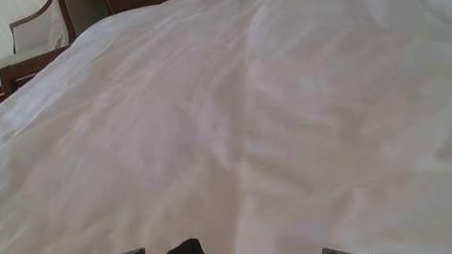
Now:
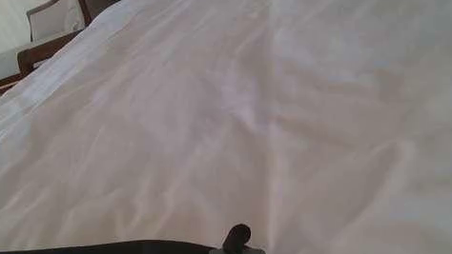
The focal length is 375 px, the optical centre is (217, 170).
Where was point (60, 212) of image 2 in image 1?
[39, 247]
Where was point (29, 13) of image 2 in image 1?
[12, 25]
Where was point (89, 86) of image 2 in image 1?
[70, 112]
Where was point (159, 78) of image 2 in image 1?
[139, 108]
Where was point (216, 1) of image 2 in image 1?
[196, 27]
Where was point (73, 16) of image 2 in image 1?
[57, 30]
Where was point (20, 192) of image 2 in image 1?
[0, 225]
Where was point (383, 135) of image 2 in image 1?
[342, 178]
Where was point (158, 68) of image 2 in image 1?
[138, 98]
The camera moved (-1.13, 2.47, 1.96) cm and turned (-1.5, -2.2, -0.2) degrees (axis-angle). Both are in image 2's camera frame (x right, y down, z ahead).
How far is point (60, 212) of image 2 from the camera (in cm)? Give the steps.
Same point in image 1: (39, 247)
Lens distortion: small
With the camera's turn undone = (39, 247) rotated by (1.5, 2.2, 0.2) degrees = (57, 235)
Parallax in y = 235 − 212 = 23 px
Pixels from centre = 235 − 170 = 65 px
Depth = (focal length × move down − pixels from centre × move ahead) ÷ parallax = (375 × 2.47 − 65 × 1.96) ÷ 23 = (926.25 − 127.4) ÷ 23 = 798.85 ÷ 23 = 34.7 cm
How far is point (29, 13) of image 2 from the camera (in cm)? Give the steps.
Same point in image 1: (12, 25)
Lens distortion: small
With the camera's turn undone = (12, 25) rotated by (1.5, 2.2, 0.2) degrees = (29, 16)
Parallax in y = 16 − 13 = 3 px, too small to triangulate
Depth ≈ 344.0 cm
